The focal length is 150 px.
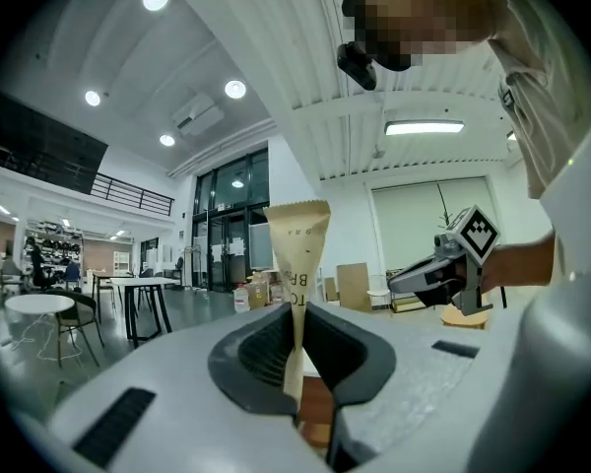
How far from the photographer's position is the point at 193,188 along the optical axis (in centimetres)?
518.2

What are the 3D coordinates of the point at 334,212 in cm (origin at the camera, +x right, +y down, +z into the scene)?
(87.3, -53.9, 324.0)

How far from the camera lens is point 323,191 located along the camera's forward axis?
3.35 meters

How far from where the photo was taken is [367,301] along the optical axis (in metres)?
2.72

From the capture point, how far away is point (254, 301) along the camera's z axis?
9.056 feet

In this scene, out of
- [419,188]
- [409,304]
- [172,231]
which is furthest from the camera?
[172,231]

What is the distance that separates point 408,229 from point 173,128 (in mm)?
7532

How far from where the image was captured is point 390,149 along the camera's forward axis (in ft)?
7.17

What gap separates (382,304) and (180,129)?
295.97 inches

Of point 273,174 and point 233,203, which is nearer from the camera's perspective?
point 273,174

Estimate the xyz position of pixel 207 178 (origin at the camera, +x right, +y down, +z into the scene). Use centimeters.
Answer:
(-361.5, -234.1, 529.6)

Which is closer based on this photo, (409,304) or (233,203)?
(409,304)

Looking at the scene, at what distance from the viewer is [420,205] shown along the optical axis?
2.73 m

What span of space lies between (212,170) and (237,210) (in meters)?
2.44

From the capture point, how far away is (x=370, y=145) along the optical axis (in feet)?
6.91

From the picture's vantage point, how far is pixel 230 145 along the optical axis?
4.30m

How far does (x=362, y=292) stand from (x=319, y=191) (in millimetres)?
2407
